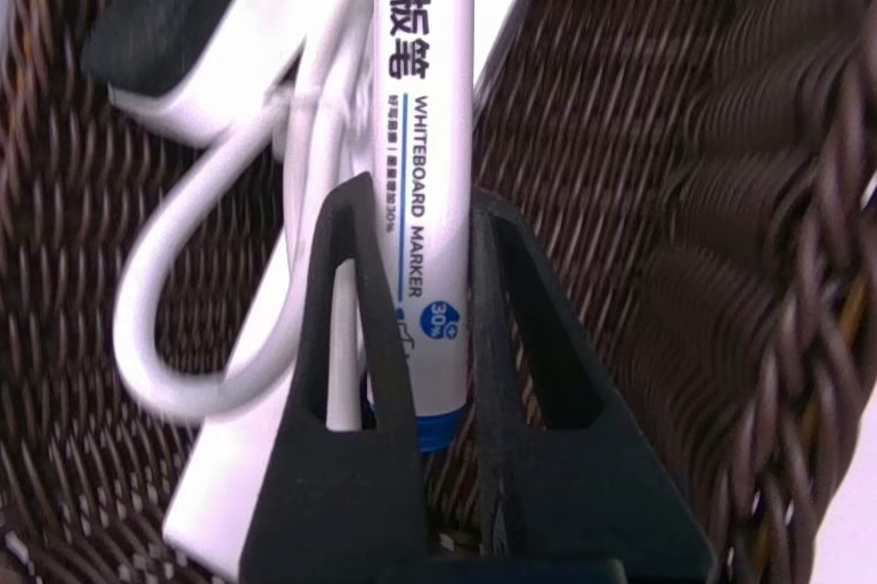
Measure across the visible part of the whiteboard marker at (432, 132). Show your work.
Real size ≈ 1.5 cm
Endpoints: (381, 132), (471, 133)
Size in the image = sqrt((471 - 381)^2 + (133 - 132)^2) = 90 px
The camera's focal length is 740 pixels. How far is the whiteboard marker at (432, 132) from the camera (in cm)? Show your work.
Depth = focal length * real size / size in the image = 740 * 1.5 / 90 = 12.3 cm
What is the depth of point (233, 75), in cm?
16.4
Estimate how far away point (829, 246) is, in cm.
10.9
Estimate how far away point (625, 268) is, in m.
0.214
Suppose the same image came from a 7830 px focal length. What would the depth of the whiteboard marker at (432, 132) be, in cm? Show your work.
Depth = focal length * real size / size in the image = 7830 * 1.5 / 90 = 130.5 cm
